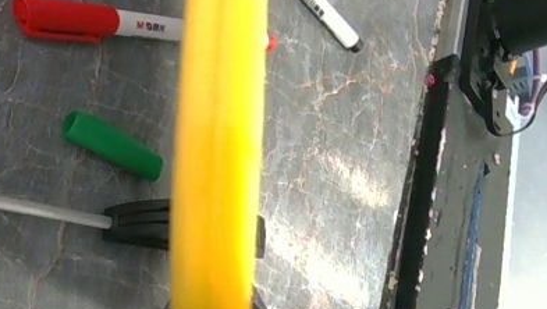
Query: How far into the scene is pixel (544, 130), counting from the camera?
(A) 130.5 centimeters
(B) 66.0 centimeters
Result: B
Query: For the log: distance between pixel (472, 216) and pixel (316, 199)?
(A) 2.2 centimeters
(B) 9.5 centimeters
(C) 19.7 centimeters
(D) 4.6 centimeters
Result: C
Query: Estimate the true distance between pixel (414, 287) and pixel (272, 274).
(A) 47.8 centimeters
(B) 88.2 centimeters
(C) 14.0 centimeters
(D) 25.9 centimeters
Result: C
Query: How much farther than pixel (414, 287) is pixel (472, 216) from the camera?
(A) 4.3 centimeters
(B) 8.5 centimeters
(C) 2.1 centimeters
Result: B
